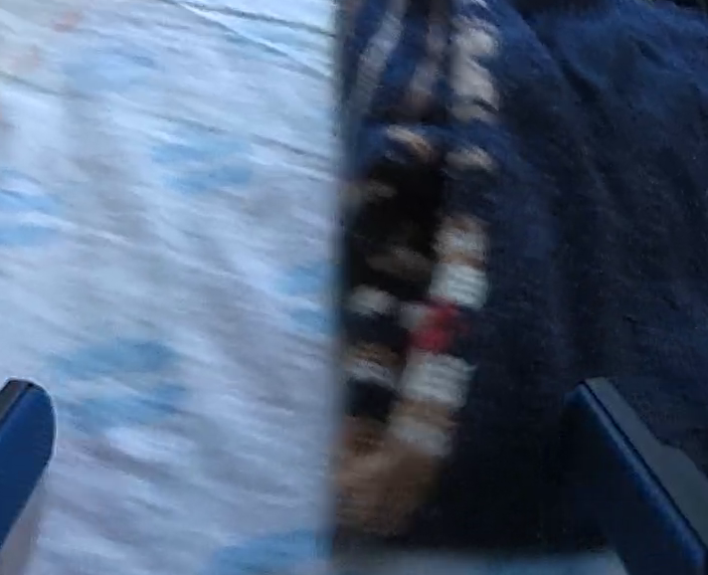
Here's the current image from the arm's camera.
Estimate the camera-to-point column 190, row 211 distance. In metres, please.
0.152 meters.
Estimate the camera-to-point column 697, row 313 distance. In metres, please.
0.145 meters.
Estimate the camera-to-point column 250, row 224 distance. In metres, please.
0.154 meters.
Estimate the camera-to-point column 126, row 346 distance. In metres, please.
0.126 meters.
